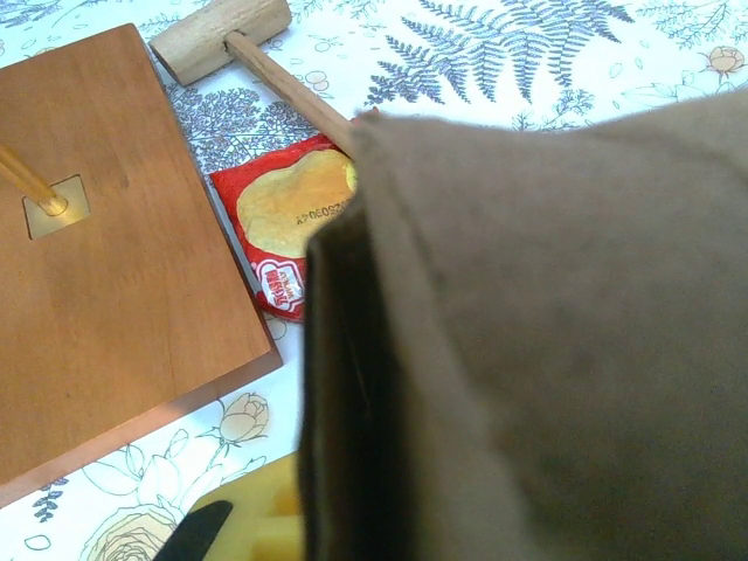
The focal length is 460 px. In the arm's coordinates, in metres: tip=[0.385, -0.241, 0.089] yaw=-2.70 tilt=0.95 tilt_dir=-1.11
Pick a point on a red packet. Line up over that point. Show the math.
Red packet: at (292, 222)
Where the gripper would land: (392, 474)
Gap right in the picture ≈ -0.036 m
Gap up in the picture ≈ 0.089 m
Picture right, in the arm's axes = (cos(yaw), sin(yaw)) = (cos(-2.70), sin(-2.70)) = (-0.904, -0.427)
Picture up, in the arm's axes = (-sin(yaw), cos(yaw)) = (0.427, -0.904)
Move = gap right · picture right + gap up · picture up = -0.036 · (-0.904, -0.427) + 0.089 · (0.427, -0.904) = (0.071, -0.065) m
Target = tip + move = (0.385, -0.241) + (0.071, -0.065) = (0.456, -0.306) m
Length of the move = √(0.071² + (-0.065)²) = 0.096 m
Already lined up (within 0.02 m)? 0.096 ≥ 0.02, so no
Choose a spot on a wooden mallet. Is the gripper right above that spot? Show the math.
Wooden mallet: at (222, 35)
Where the gripper would land: (392, 474)
Gap right in the picture ≈ -0.081 m
Gap up in the picture ≈ 0.208 m
Picture right, in the arm's axes = (cos(yaw), sin(yaw)) = (cos(-2.70), sin(-2.70)) = (-0.904, -0.427)
Picture up, in the arm's axes = (-sin(yaw), cos(yaw)) = (0.427, -0.904)
Move = gap right · picture right + gap up · picture up = -0.081 · (-0.904, -0.427) + 0.208 · (0.427, -0.904) = (0.162, -0.153) m
Target = tip + move = (0.385, -0.241) + (0.162, -0.153) = (0.547, -0.394) m
Length of the move = √(0.162² + (-0.153)²) = 0.223 m
Lined up (within 0.02 m)? 0.223 ≥ 0.02, so no
